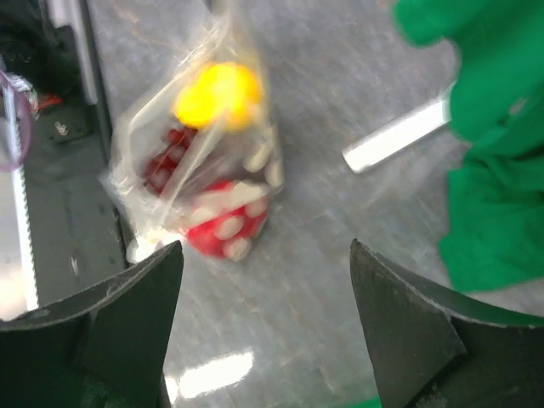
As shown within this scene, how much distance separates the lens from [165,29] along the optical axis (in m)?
0.51

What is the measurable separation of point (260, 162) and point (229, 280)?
0.545 ft

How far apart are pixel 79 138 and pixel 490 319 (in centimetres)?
52.0

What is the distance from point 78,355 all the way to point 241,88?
0.884 feet

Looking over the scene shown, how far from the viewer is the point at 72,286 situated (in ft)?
1.35

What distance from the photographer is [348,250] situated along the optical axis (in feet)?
1.34

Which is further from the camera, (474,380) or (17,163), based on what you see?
(17,163)

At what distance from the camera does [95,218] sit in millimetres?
435

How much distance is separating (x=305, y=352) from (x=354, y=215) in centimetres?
17.5

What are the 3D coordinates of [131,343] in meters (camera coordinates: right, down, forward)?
(-0.039, 0.039, 0.093)

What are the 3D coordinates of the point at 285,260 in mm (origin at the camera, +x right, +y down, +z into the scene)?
(18, 69, 410)

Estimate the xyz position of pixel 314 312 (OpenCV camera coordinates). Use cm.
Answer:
(5.3, 12.7, 39.3)

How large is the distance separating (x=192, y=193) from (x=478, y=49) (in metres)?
0.23

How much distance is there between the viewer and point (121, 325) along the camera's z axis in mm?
87

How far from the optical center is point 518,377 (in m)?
0.05

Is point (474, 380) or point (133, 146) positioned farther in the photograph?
point (133, 146)

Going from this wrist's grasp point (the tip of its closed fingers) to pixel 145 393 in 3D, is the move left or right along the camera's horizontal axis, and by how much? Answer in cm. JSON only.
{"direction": "left", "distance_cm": 3.7}

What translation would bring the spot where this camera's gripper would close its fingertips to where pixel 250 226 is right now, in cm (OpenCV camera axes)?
(-2.0, 0.3, 20.9)

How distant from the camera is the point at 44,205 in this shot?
442 millimetres

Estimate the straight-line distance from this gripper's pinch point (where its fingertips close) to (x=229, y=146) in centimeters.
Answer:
17.0

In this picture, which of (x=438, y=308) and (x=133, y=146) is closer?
(x=438, y=308)

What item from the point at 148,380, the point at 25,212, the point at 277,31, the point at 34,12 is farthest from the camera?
the point at 277,31

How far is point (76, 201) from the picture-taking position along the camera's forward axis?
0.44 metres

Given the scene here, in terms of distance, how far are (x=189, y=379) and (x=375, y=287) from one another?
13.45 inches

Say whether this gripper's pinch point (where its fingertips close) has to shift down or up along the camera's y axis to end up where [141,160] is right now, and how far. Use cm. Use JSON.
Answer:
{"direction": "up", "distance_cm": 5.4}

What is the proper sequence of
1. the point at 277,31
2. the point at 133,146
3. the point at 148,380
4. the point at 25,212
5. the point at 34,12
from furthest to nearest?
the point at 277,31
the point at 25,212
the point at 34,12
the point at 133,146
the point at 148,380

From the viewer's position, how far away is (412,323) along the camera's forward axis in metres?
0.09
